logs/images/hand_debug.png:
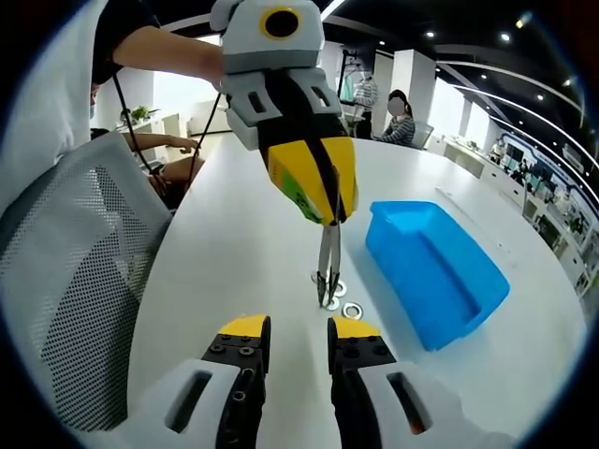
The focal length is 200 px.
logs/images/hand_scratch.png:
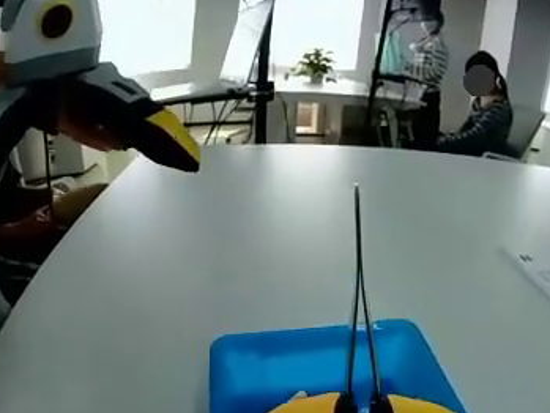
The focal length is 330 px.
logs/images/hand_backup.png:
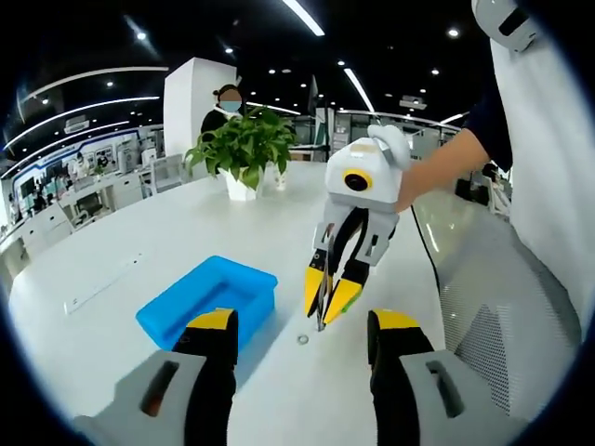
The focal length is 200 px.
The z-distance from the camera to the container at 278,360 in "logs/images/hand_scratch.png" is 17.6 cm.
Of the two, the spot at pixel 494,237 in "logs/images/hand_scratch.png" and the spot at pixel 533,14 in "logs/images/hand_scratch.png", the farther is the spot at pixel 533,14 in "logs/images/hand_scratch.png".
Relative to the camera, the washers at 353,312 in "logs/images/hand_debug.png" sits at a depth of 15.9 cm.
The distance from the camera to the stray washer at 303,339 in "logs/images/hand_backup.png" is 21.3 cm.
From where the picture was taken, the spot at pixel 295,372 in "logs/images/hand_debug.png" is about 11.4 cm away.
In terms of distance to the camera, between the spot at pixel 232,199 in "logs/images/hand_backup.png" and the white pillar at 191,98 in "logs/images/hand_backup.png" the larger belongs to the white pillar at 191,98 in "logs/images/hand_backup.png".
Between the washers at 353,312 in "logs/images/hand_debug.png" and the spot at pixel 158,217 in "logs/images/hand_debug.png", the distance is 26.8 cm.
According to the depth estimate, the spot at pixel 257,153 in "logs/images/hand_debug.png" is 47.3 cm from the camera.
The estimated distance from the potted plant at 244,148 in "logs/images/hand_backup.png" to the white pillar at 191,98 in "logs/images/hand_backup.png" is 287.5 cm.
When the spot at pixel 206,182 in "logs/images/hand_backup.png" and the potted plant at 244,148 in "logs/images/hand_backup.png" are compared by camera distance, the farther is the spot at pixel 206,182 in "logs/images/hand_backup.png".
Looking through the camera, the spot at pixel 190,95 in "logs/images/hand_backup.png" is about 220.7 cm away.
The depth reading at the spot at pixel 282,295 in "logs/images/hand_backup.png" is 28.5 cm.
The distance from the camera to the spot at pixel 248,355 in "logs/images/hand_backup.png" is 18.7 cm.
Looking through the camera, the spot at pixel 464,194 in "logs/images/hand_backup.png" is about 356.6 cm away.
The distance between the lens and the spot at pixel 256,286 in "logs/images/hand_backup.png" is 26.5 cm.
